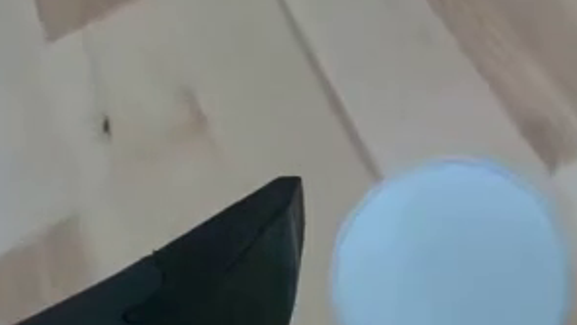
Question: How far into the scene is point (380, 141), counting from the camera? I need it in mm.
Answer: 206 millimeters.

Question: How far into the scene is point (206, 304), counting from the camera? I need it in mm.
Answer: 70 millimeters.

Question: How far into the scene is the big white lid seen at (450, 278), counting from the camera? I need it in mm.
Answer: 118 millimeters.

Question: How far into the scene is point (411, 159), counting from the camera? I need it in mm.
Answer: 200 millimeters.

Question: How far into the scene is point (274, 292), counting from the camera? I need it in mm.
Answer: 92 millimeters.

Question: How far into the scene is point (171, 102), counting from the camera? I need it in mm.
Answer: 242 millimeters.

